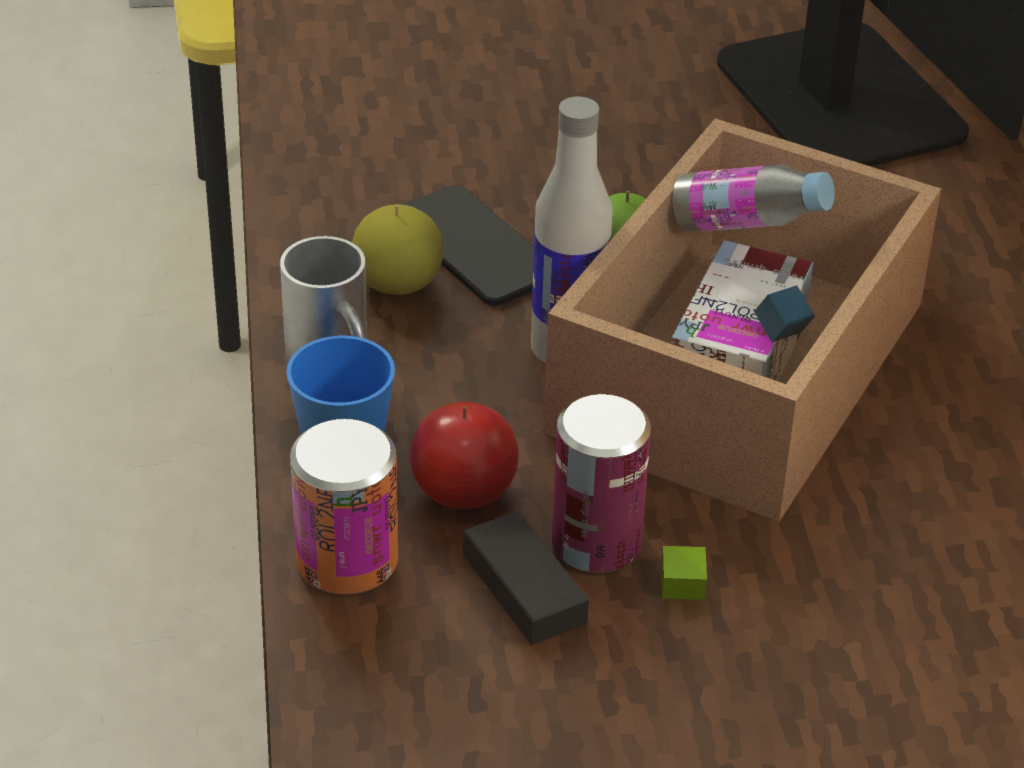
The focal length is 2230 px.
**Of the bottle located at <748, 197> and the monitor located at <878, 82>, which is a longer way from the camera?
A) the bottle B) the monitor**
B

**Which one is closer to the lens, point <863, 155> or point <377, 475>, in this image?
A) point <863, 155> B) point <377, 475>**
B

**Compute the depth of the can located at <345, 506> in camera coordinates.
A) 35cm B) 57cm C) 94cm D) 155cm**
D

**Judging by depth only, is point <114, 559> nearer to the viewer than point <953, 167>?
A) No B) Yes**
A

